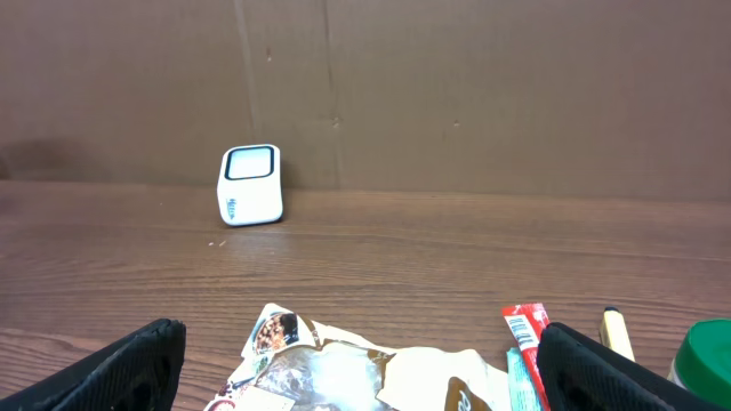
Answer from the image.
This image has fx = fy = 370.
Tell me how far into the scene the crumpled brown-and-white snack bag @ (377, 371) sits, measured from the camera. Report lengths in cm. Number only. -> 26.2
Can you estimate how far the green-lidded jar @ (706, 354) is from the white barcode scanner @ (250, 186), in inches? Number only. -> 19.2
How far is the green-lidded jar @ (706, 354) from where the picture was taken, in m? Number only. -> 0.203
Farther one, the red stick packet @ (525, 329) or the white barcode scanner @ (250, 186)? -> white barcode scanner
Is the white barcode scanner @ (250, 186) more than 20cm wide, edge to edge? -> nope
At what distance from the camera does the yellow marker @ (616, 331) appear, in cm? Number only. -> 29.3
